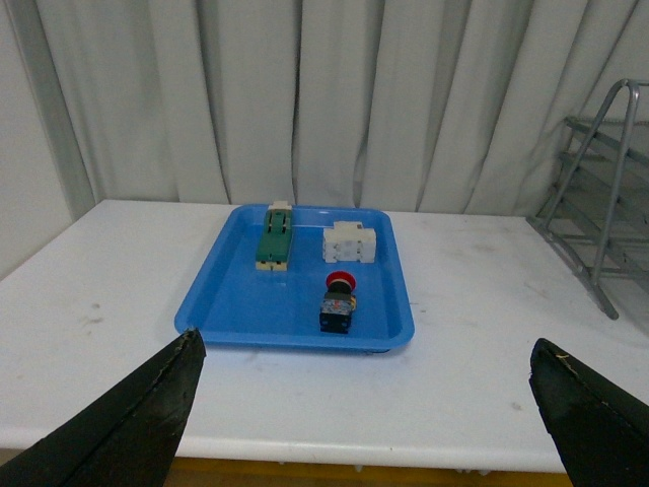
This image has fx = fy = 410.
Question: Tell me: the tray @ (233, 305) or point (402, 424), which is nearer the camera?
Answer: Point (402, 424).

Question: Estimate the camera's range to point (163, 115). [cm] A rough figure will do.
Answer: 66 cm.

Question: Report the depth value at point (436, 76). [cm] A rough figure will do.
Answer: 61 cm.

Question: Compute the depth of point (124, 135) in camera coordinates. [cm] A rough figure will do.
Answer: 68 cm.

Question: If you measured from the camera, would point (395, 94) or point (400, 282) be closer?
Answer: Point (400, 282).

Question: quick q: point (502, 125) under 41 cm from the cam?
Answer: No.

Question: Please estimate how far the tray @ (233, 305) lies from point (400, 282). [cm] A rough figure will do.
Answer: 21 cm.

